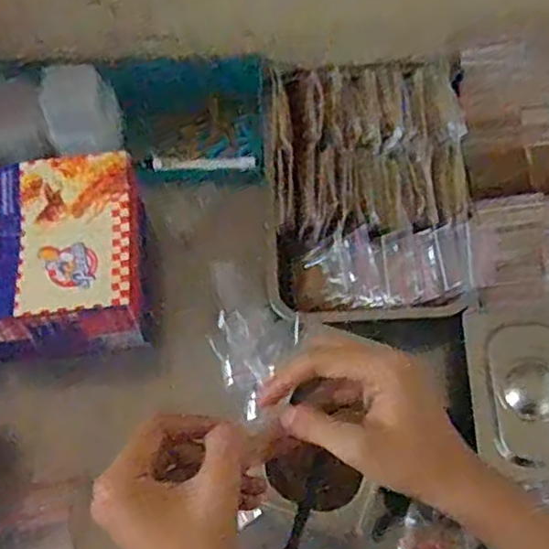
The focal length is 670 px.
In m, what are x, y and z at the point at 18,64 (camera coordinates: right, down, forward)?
(-0.272, -0.215, 0.774)

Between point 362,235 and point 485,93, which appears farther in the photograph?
point 485,93

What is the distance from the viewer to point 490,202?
719 millimetres

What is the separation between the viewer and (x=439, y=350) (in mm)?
653

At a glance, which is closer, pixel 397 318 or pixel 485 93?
pixel 397 318

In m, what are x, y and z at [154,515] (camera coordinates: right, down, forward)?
(-0.065, 0.130, 0.344)

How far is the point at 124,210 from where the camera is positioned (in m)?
0.682

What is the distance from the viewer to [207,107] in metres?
0.810

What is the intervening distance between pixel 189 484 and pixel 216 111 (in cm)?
54.2

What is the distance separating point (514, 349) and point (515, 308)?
0.042 meters

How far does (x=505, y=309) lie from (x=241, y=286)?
26.7 centimetres

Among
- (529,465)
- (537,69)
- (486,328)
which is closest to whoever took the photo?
(529,465)

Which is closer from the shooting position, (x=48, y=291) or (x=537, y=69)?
(x=48, y=291)

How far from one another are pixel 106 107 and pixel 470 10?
424 mm

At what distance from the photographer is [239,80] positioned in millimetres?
802

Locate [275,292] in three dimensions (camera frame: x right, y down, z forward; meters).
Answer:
(0.002, 0.022, 0.704)

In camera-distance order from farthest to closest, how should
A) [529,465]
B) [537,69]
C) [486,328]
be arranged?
[537,69], [486,328], [529,465]

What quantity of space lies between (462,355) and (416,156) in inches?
8.78

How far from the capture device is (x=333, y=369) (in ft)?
1.288

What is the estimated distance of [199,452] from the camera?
37.1cm

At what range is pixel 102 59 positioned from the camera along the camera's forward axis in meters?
0.792

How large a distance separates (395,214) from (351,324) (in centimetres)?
12.6

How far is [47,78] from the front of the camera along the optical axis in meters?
0.785
